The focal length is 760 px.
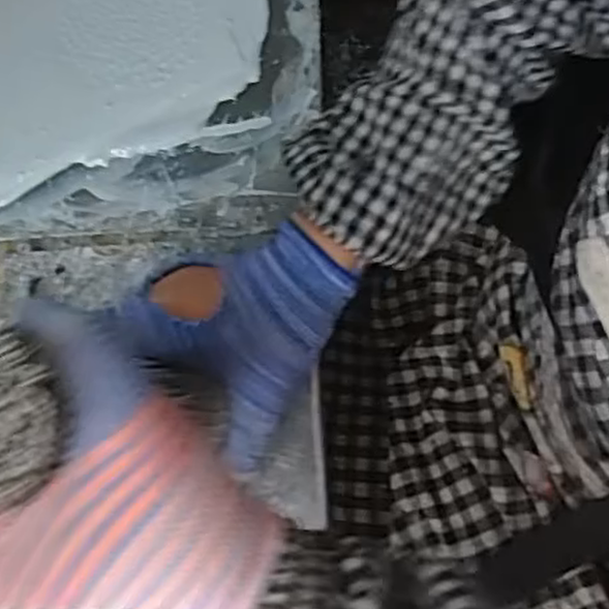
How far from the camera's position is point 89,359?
0.24 meters

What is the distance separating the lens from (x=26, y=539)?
241 millimetres

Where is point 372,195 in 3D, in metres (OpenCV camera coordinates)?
(0.035, -0.057, 0.384)

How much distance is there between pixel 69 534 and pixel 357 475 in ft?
1.08

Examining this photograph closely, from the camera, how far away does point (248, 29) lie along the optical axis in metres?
0.49

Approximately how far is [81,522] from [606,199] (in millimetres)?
215

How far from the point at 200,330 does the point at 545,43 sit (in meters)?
0.22

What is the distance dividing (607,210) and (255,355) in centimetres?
18.5

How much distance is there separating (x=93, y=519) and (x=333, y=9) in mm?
1173

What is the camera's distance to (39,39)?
0.50 meters

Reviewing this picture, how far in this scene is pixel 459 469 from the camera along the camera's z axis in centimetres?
52.2

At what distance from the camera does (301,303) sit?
1.303ft

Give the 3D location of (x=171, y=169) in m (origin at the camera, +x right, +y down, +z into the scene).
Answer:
(-0.086, -0.090, 0.483)

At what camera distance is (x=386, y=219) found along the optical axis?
387 millimetres

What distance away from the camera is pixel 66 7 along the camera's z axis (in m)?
0.50

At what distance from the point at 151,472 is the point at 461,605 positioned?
117 millimetres

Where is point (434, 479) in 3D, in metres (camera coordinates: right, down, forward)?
(0.085, 0.107, 0.526)

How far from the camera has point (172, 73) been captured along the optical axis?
49.0cm
